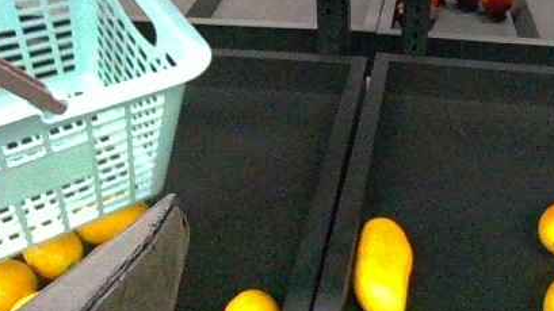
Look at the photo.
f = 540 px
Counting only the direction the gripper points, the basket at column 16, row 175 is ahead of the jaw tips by 23.9 cm.
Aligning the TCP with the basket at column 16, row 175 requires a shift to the left.
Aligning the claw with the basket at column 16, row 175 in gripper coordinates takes 26.2 cm to the left and 18.9 cm down.
